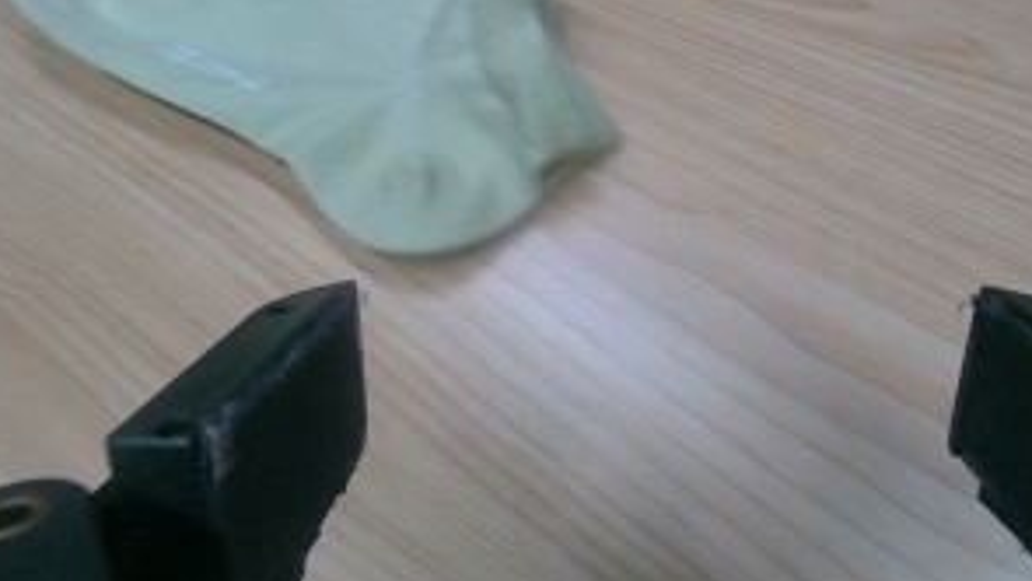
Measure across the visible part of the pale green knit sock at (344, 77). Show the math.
Actual size ≈ 17.7 cm
Edges: (24, 12), (617, 133)
Size in the image = √((617 - 24)² + (133 - 12)²) = 605 px
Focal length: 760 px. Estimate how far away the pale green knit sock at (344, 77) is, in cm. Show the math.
Depth = focal length · actual size / size in the image = 760 · 17.7 / 605 = 22.2 cm
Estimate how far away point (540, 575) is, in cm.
14.7
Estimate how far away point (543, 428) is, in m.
0.16
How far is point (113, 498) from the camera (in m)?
0.06
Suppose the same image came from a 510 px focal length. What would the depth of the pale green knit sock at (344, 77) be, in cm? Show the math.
Depth = focal length · actual size / size in the image = 510 · 17.7 / 605 = 14.9 cm
